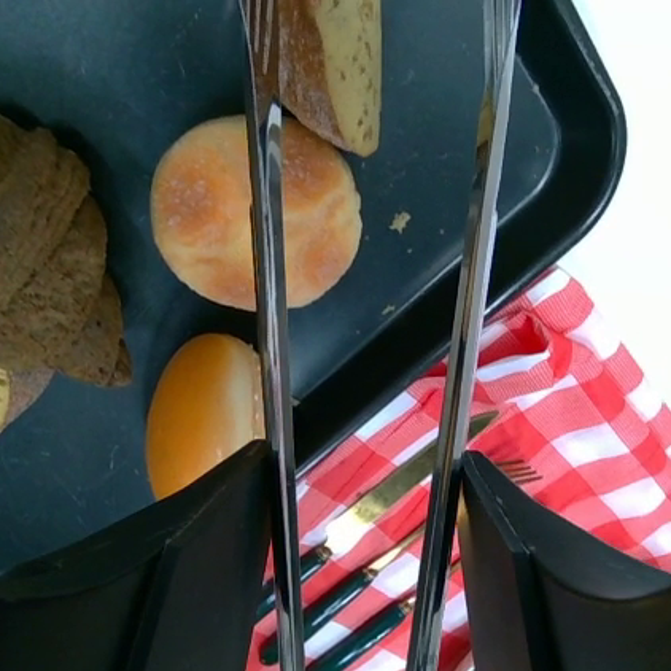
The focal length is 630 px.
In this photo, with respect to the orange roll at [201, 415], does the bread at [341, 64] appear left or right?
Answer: right
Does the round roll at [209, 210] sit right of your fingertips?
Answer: No.
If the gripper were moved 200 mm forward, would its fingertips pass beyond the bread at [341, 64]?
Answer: Yes.
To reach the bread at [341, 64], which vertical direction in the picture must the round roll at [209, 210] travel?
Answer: up
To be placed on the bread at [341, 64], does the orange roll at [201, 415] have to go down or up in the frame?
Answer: up
